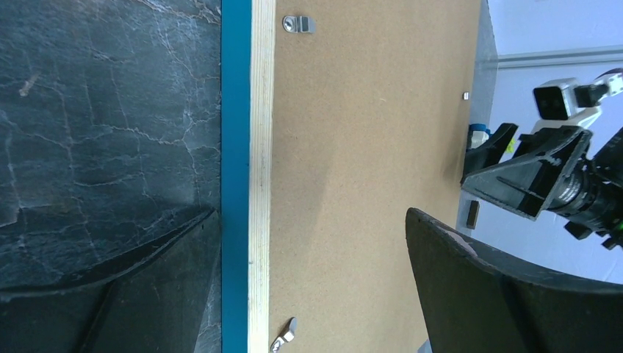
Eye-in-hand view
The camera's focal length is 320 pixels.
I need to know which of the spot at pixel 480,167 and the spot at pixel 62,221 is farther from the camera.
spot at pixel 480,167

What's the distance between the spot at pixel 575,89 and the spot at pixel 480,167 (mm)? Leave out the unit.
123

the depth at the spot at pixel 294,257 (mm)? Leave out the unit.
189

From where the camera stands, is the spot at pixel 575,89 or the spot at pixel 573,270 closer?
spot at pixel 575,89

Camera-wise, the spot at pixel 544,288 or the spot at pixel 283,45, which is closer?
spot at pixel 544,288

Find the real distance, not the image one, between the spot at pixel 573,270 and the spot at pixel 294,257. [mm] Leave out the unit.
775

